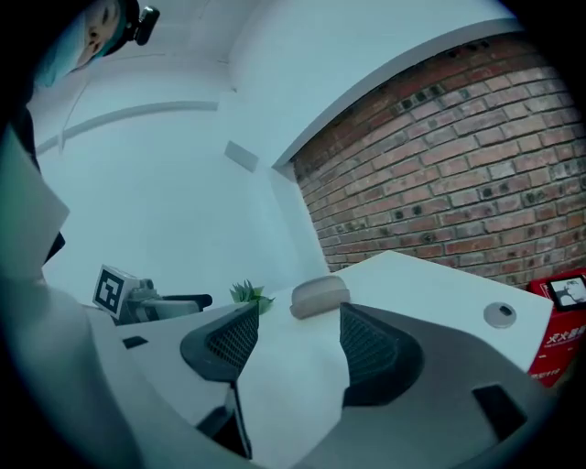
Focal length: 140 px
Input: Find any case. Give the pixel, then the depth in centimetres. Write 'null' for anything that's not in the picture.
Output: x=320, y=294, 32.6cm
Input: what depth is pixel x=229, y=327 at
Answer in a sentence.
Output: The distance between the lens and pixel x=229, y=327 is 6.1cm.
Input: So how far away from us is pixel x=216, y=137 in this picture? Answer in a sentence.
Output: Looking through the camera, pixel x=216, y=137 is about 78.2cm away.
